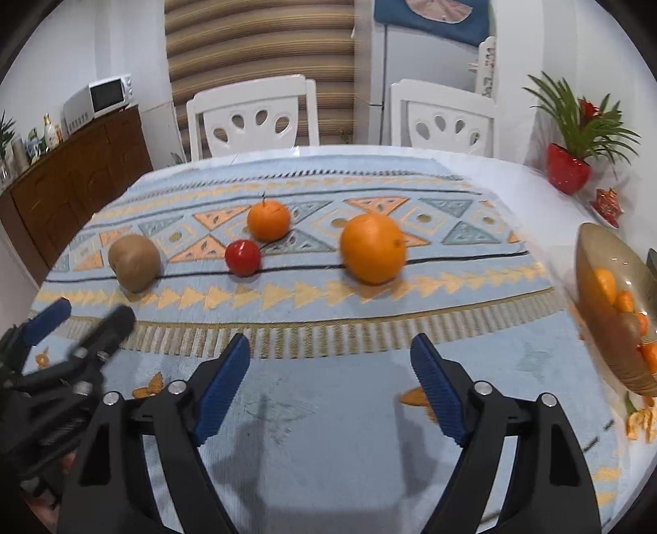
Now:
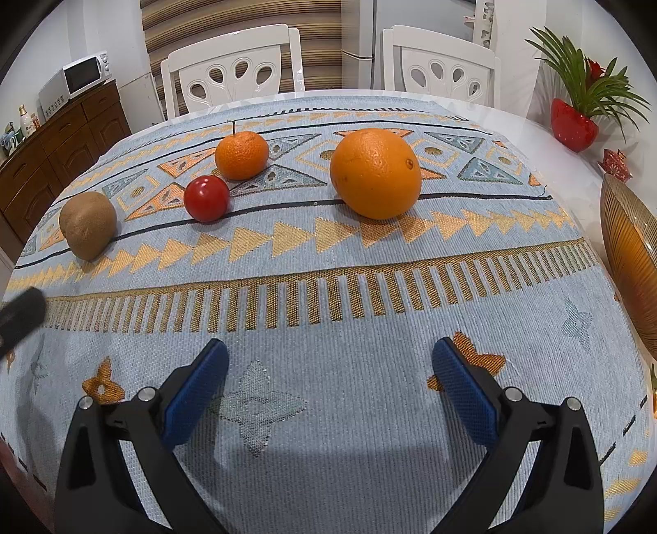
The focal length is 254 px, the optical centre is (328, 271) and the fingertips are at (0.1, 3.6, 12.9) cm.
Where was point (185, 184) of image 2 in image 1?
[220, 239]
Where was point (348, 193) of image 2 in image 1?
[351, 262]
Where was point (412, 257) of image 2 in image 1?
[396, 311]
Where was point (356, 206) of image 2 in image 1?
[357, 272]
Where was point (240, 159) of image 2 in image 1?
[268, 226]
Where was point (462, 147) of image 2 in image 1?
[451, 212]
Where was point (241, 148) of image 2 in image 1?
[269, 217]
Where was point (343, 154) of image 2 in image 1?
[348, 234]
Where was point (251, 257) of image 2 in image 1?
[279, 307]
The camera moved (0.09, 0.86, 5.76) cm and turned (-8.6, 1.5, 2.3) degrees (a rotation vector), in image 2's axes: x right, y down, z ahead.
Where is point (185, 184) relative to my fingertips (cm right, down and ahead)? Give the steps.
Same point in image 1: (220, 239)
Lens distortion: too large to triangulate
Depth by eye ≈ 19.5 cm
Right of the camera ≈ -13.0 cm
Down from the camera ≈ -7.9 cm
Offset = (right, down, depth) − fingertips = (-13.0, -7.9, 19.5) − (0.1, 3.6, 12.9) = (-13.1, -11.5, 6.6) cm
If I closed now, would that point be between the fingertips? no
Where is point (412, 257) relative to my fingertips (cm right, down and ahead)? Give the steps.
Same point in image 1: (396, 311)
Lens distortion: small
With the camera's turn undone = (396, 311) rotated by (8.6, -1.5, -2.3) degrees = (389, 270)
Shift in x = 389 − 412 = -23 px
Pixels from centre = 389 − 328 = 61 px
Depth = (focal length × move right − pixels from centre × move ahead) / shift = (254 × 0.09 − 61 × 5.76) / (-23) = (22.86 − 351.36) / (-23) = -328.5 / (-23) = 14.3 cm
Right of the camera ≈ 4.9 cm
Down from the camera ≈ -0.8 cm
Offset = (right, down, depth) − fingertips = (4.9, -0.8, 14.3) − (0.1, 3.6, 12.9) = (4.8, -4.4, 1.4) cm
If I closed now, would that point be between the fingertips? no
